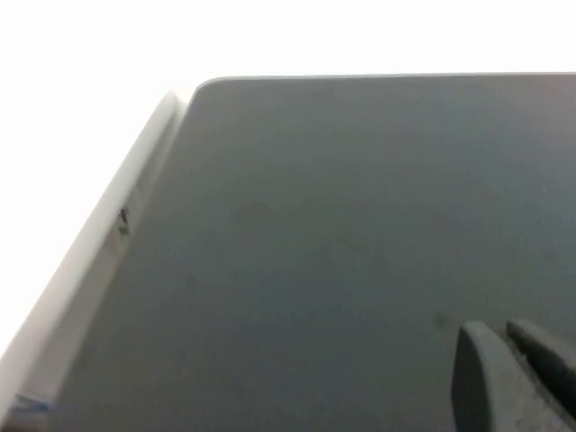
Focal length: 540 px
Which is closer: pixel x=544, y=148, pixel x=463, y=86?
=> Pixel x=544, y=148
Pixel x=421, y=387 vs pixel x=436, y=21, which is nearer the lens?
=> Pixel x=421, y=387
Which is closer to the camera if you compare pixel x=520, y=155 and pixel x=174, y=36?
=> Pixel x=520, y=155
Need depth of pixel x=240, y=232 from the camera. Give it in cm. Round it.
=> 36cm
How far are pixel x=463, y=86 and pixel x=436, y=21 from each other? Give it in cm. Round it.
=> 7cm
Distance of pixel x=174, y=36 relative to pixel x=520, y=155? Give it in cm. Round it.
=> 35cm
